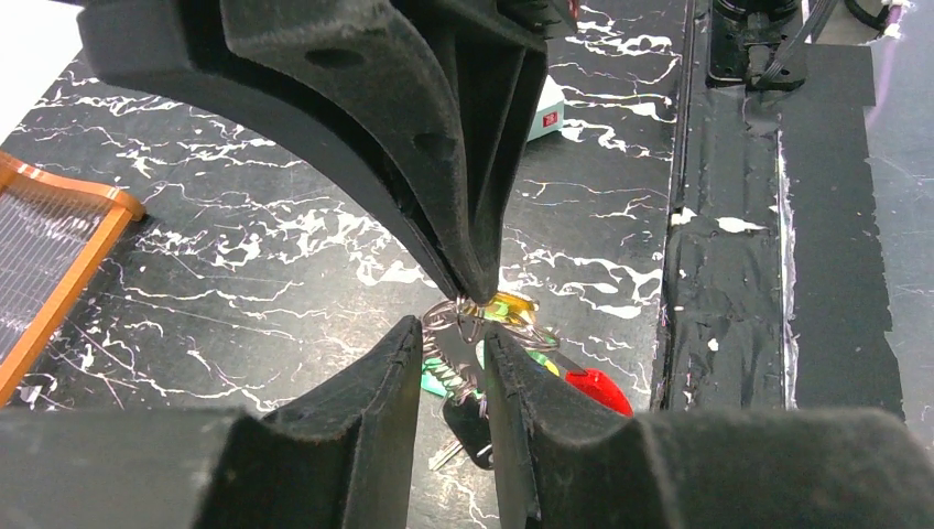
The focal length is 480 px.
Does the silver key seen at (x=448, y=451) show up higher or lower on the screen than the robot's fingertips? In the picture, the silver key seen at (x=448, y=451) appears lower than the robot's fingertips.
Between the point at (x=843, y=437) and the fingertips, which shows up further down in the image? The point at (x=843, y=437) is further down in the image.
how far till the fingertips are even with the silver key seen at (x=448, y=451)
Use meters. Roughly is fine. Roughly 0.02m ahead of the tips.
